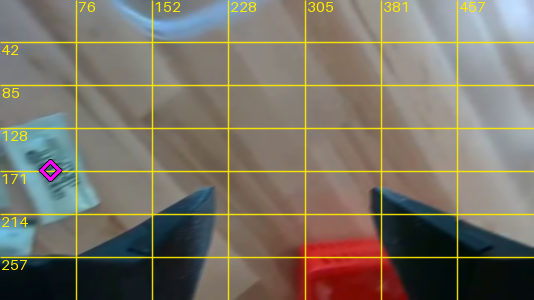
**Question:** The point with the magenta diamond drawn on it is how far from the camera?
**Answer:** approximately 17.0 centimetres

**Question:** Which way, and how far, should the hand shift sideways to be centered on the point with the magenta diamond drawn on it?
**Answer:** left: 14.9 centimetres

